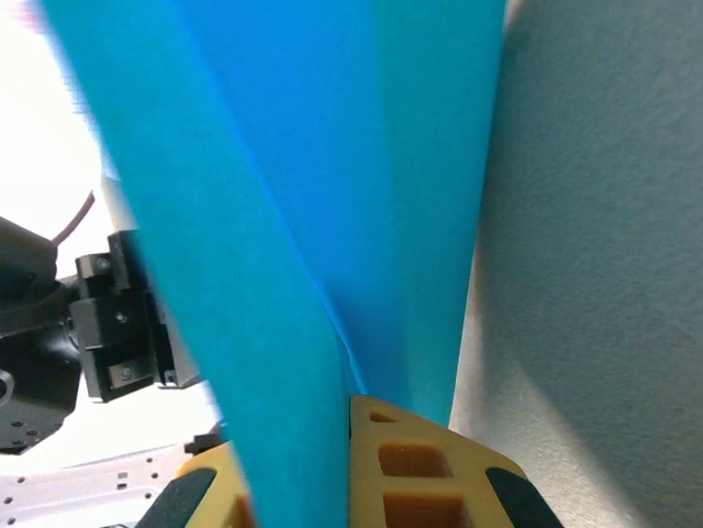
What's the camera depth reading for pixel [466, 373] in centimeters? No need to be exact.
The camera sees pixel [466, 373] at a depth of 13cm.
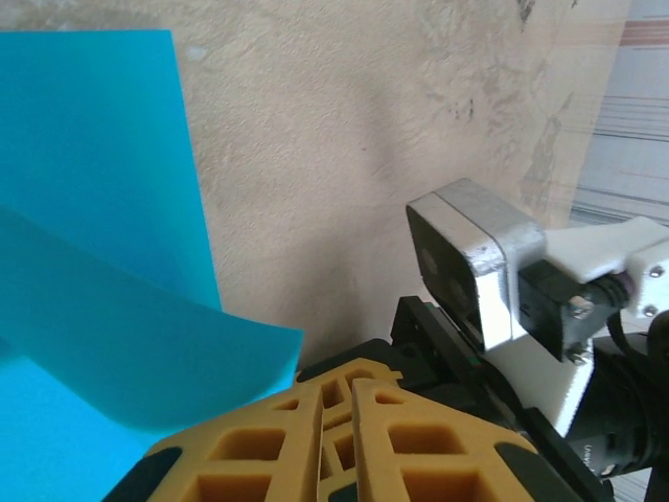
What's the camera depth reading for pixel [138, 142] in centimeters? No need to be exact.
The camera sees pixel [138, 142] at a depth of 9cm.
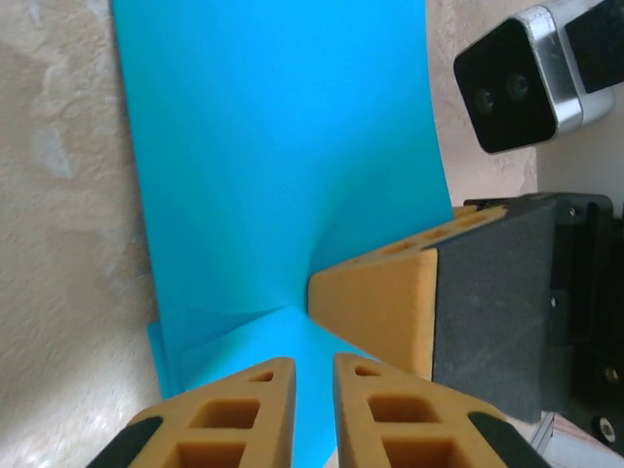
What's the camera depth reading for pixel [450, 160] in centimeters? No need to be exact.
The camera sees pixel [450, 160] at a depth of 24cm.
